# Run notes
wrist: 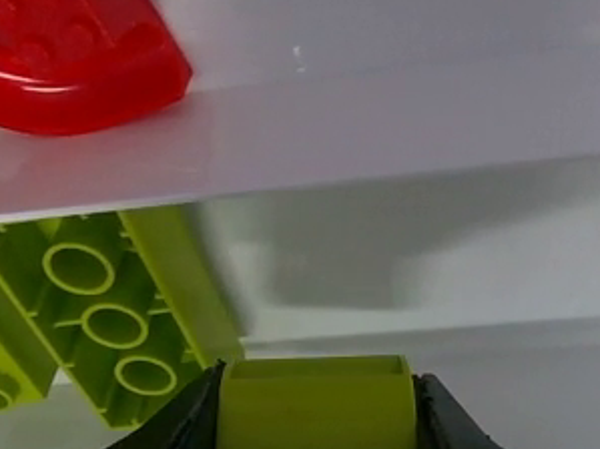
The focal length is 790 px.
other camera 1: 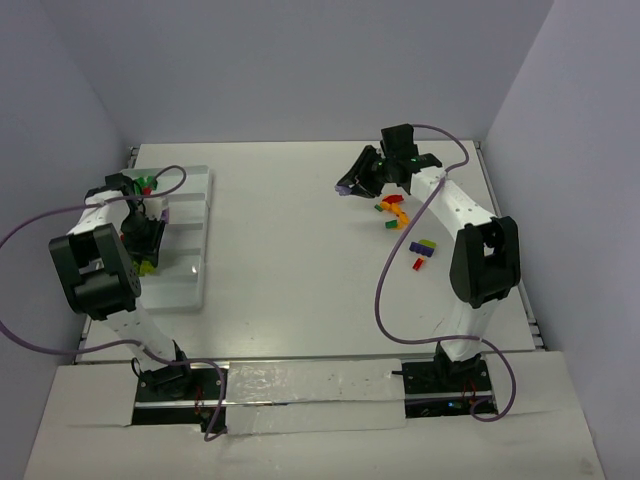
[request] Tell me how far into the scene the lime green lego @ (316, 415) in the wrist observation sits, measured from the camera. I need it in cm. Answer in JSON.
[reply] {"value_cm": 12.4}
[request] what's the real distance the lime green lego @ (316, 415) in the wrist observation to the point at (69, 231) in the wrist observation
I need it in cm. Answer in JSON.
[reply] {"value_cm": 5.8}
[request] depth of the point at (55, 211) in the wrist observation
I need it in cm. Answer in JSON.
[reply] {"value_cm": 13.0}
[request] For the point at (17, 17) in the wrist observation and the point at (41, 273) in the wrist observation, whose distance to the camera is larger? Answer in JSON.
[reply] {"value": "point at (41, 273) in the wrist observation"}
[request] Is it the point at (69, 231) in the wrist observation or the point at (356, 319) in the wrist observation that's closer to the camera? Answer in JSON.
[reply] {"value": "point at (69, 231) in the wrist observation"}
